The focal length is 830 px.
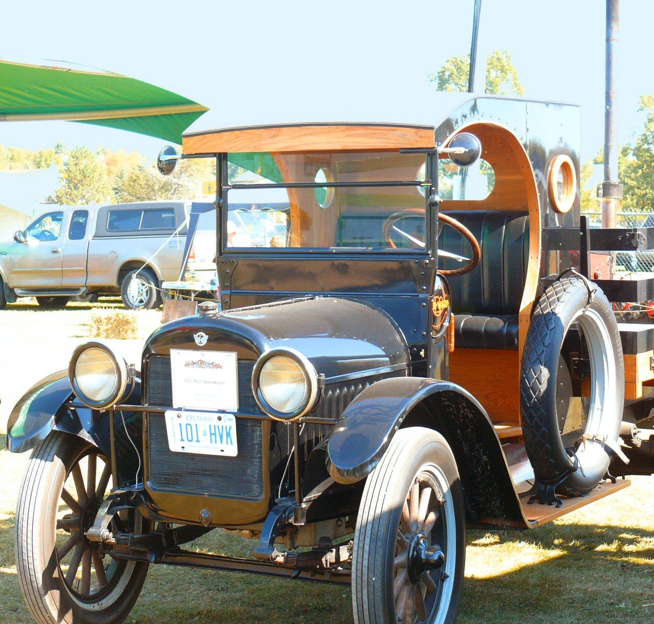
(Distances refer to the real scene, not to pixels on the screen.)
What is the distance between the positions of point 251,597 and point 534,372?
158 centimetres

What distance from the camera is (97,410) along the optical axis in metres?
3.18

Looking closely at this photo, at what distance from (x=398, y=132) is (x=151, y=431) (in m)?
1.46

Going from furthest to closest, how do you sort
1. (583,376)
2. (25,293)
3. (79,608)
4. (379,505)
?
1. (25,293)
2. (583,376)
3. (79,608)
4. (379,505)

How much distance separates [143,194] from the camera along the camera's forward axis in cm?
4097

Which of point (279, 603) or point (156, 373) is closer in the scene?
point (156, 373)

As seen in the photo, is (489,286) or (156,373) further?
(489,286)

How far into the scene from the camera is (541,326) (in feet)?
11.9

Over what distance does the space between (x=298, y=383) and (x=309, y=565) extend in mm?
627

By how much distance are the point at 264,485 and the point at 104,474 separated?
0.91m

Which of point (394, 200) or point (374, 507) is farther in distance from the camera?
point (394, 200)

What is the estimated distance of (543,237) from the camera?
4.09 metres

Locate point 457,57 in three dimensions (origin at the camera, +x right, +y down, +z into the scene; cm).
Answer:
(496, -966, 3169)

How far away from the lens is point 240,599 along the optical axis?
3646mm

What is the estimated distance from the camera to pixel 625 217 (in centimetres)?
1958

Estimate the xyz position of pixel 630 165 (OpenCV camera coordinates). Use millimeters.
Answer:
(12499, -6002, 34312)

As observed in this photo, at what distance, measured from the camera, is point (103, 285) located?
52.4 ft

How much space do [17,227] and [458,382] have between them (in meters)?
30.8

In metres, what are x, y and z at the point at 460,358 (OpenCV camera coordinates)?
(0.72, 0.25, 4.51)

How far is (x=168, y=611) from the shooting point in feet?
11.5

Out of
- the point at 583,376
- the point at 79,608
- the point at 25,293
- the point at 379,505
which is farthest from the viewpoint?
the point at 25,293

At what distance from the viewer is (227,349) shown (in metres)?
2.83

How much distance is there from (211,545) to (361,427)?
6.71ft
